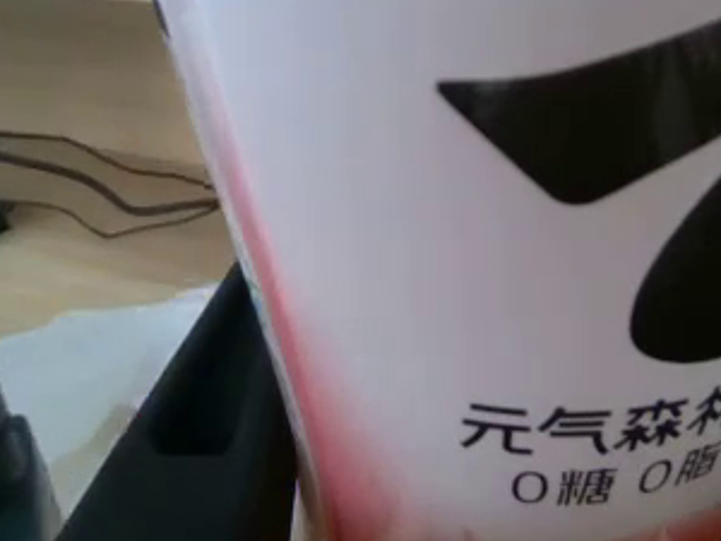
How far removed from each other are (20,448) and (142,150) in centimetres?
51.3

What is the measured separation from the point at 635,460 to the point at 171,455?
1.76 inches

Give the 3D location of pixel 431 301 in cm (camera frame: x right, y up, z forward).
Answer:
(0.5, -0.2, 6.0)

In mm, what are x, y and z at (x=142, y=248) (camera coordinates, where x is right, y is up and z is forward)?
(-145, 15, 555)

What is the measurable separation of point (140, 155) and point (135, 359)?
36.1 cm

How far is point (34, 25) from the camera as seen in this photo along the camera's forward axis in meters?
0.684

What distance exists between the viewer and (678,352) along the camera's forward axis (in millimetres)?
62

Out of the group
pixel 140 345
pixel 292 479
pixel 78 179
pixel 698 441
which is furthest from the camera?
pixel 78 179

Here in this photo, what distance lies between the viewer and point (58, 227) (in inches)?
23.31

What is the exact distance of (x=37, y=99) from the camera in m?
0.731

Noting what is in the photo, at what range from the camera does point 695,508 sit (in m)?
0.078

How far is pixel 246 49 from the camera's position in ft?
0.170

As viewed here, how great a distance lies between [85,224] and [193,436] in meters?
0.534

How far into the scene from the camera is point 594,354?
0.061 meters

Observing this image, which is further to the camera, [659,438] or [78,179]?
[78,179]

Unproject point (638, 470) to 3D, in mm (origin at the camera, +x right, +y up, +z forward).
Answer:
(26, -19, 71)

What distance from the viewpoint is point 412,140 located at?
0.051m

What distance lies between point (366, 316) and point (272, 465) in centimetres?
2.8

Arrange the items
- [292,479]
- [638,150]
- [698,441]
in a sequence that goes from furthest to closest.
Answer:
1. [292,479]
2. [698,441]
3. [638,150]

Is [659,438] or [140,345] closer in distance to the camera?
[659,438]

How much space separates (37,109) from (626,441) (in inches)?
29.63

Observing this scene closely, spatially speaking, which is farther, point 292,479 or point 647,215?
point 292,479

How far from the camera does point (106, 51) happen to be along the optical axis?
0.655 meters
